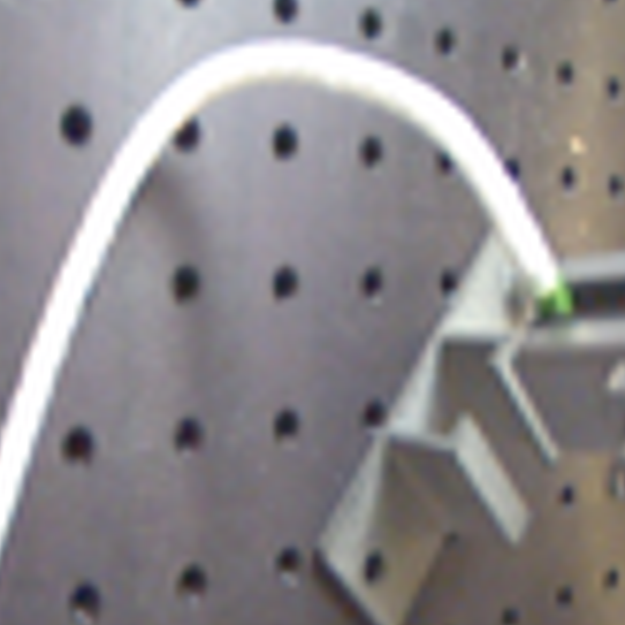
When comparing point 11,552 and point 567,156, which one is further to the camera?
point 567,156

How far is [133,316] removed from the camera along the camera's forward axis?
16.2cm

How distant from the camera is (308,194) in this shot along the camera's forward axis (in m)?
0.184

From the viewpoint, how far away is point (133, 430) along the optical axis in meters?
0.162

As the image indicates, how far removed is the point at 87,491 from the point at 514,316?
12.0 centimetres

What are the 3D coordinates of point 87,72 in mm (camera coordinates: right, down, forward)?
(-46, -37, 156)

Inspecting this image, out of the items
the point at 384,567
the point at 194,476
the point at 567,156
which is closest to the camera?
the point at 194,476

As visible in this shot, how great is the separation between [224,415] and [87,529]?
0.035 meters

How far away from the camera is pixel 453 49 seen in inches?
8.20

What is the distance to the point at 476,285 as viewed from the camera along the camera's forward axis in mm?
208

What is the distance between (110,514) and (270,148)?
0.228ft

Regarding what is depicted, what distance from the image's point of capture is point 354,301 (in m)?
0.191

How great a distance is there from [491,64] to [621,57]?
0.062 metres

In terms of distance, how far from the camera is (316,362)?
18.5 centimetres

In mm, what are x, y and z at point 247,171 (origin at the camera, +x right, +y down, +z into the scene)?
(-14, -23, 176)

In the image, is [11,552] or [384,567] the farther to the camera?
[384,567]

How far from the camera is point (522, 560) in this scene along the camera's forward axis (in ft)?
0.732

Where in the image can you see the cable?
(133, 156)
